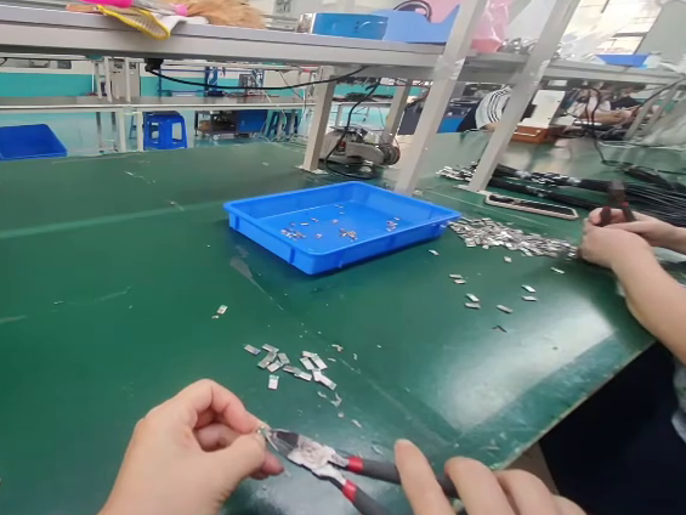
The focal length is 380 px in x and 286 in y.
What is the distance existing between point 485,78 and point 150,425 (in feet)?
3.83

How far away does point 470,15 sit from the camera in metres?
0.68

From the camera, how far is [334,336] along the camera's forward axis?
48.6 centimetres

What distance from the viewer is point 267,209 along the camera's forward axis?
2.328 feet

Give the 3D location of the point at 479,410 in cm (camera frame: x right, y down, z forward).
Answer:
(10.9, 17.4, 44.2)

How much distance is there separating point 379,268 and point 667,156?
7.902ft

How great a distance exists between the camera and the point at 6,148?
6.748ft

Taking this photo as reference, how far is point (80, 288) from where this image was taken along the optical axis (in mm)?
445

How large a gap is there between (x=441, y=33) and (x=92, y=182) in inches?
33.73

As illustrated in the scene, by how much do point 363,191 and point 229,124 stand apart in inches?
176.29

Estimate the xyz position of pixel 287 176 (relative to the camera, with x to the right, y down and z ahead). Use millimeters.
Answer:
(-157, -322, 1125)

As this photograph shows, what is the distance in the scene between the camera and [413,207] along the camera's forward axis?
2.846ft

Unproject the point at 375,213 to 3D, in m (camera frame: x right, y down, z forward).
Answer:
(0.066, -0.128, 0.866)

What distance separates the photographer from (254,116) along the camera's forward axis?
181.01 inches

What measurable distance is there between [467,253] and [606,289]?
17.6 cm

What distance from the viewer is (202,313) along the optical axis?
1.519 ft

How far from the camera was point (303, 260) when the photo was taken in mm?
578
